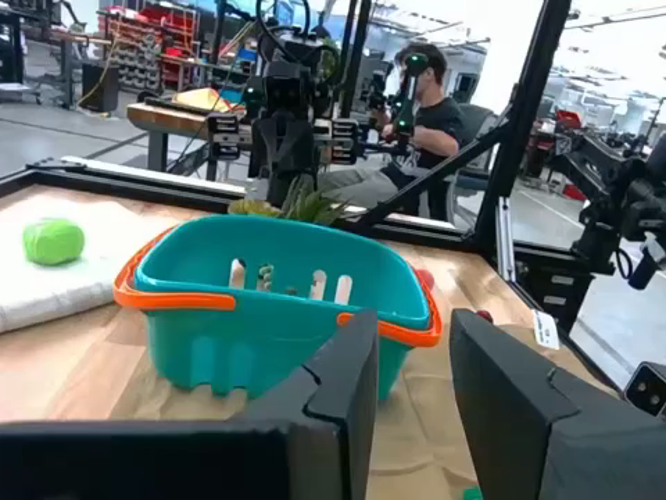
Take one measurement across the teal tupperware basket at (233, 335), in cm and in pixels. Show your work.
True size ≈ 21.8 cm
Edges: (122, 304), (434, 308)
Apparent size = √((434 − 122)² + (308 − 304)²) = 312 px
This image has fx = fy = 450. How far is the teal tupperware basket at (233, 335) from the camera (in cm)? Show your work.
Distance from the camera = focal length × true size / apparent size = 450 × 21.8 / 312 = 31.4 cm
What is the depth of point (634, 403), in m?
0.434
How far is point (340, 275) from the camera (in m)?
0.451
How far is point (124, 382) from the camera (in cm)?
32.7
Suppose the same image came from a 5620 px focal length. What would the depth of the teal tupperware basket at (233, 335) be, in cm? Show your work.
Distance from the camera = focal length × true size / apparent size = 5620 × 21.8 / 312 = 392.7 cm
